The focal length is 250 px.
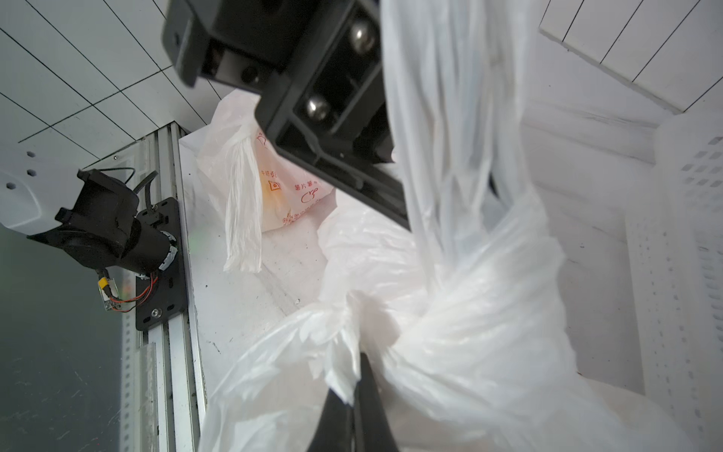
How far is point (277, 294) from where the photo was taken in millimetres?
337

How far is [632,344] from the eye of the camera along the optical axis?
253mm

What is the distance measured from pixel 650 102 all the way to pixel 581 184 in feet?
0.623

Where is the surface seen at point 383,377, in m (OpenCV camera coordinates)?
(0.011, 0.047, 0.084)

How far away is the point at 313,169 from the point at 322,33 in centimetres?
3.8

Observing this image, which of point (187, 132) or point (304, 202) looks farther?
point (187, 132)

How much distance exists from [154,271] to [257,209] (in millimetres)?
210

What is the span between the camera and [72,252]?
10.82 inches

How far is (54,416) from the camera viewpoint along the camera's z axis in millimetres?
310

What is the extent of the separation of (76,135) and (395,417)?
0.722 m

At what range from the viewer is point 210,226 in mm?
405

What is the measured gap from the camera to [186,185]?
45.8 centimetres

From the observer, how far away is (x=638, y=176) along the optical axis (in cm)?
32.9

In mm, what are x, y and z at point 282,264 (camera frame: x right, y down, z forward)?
(-98, 51, 355)

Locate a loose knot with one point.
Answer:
[394,313]

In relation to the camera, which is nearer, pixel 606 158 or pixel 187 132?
pixel 606 158

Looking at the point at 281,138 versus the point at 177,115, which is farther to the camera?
the point at 177,115

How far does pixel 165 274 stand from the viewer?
369 mm
